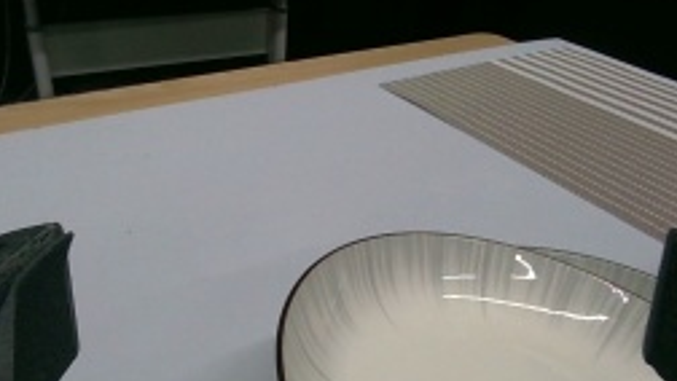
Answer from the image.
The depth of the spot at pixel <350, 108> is 49 centimetres.
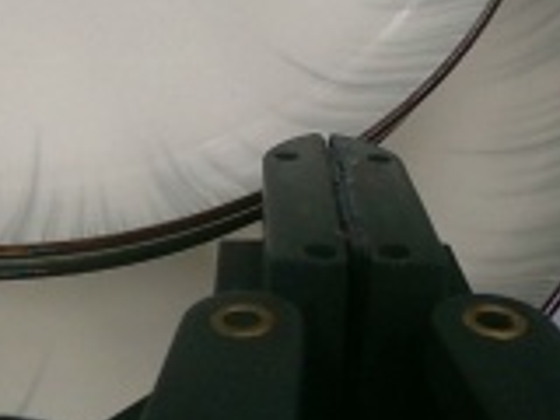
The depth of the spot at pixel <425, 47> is 14 centimetres.
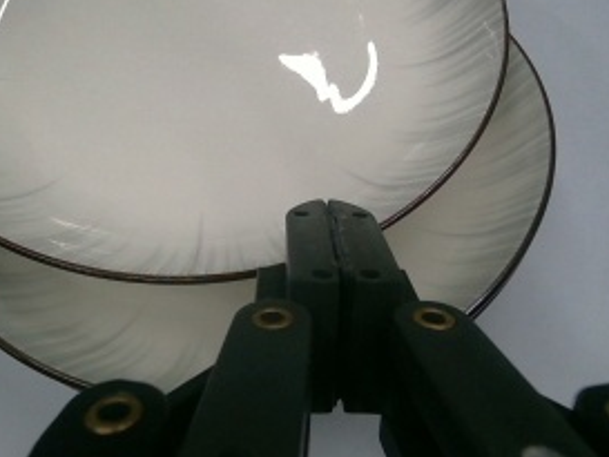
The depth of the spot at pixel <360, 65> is 19 centimetres.
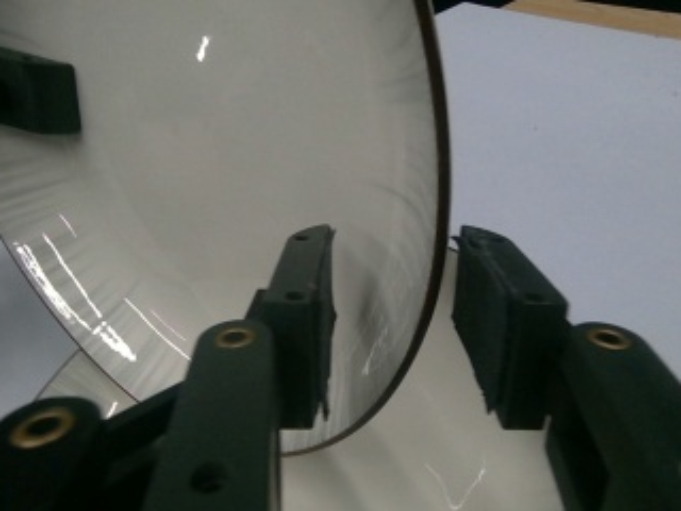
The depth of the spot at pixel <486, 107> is 31 centimetres.
